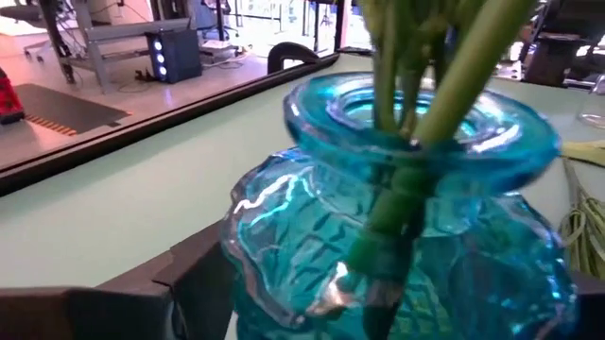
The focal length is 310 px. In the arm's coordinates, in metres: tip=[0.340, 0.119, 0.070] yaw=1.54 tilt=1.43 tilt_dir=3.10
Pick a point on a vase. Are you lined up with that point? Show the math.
Vase: pixel (482, 287)
Going straight down, the gripper lands: below the image
Gap right in the image ≈ 0.024 m
Gap up in the image ≈ -0.044 m (measured parallel to the ground, though from here the point appears above the landing spot)
Image right, in the arm's axes = (cos(yaw), sin(yaw)) = (cos(1.54), sin(1.54)) = (0.031, 1.000)
Image up, in the arm's axes = (-sin(yaw), cos(yaw)) = (-1.000, 0.031)
Move = gap right · image right + gap up · image up = 0.024 · (0.031, 1.000) + (-0.044) · (-1.000, 0.031) = (0.045, 0.023) m
Target = tip + move = (0.340, 0.119) + (0.045, 0.023) = (0.385, 0.142) m
Length of the move = √(0.045² + 0.023²) = 0.051 m
Lined up (within 0.02 m)? 0.051 ≥ 0.02, so no
